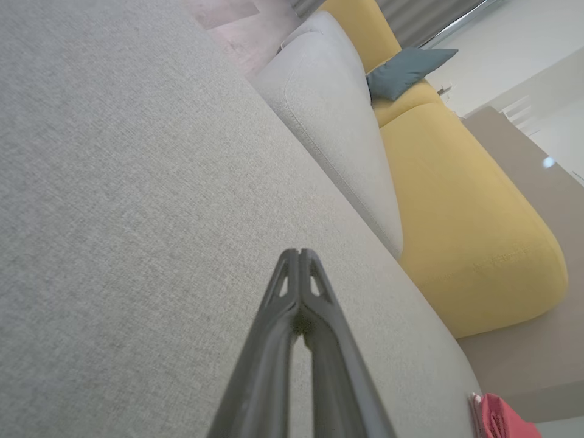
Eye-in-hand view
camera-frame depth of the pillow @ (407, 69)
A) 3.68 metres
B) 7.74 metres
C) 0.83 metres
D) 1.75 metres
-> D
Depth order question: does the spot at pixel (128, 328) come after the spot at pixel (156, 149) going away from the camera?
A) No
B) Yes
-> A
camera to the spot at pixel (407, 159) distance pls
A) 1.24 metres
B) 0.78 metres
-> A
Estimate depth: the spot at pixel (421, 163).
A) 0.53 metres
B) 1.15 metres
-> B
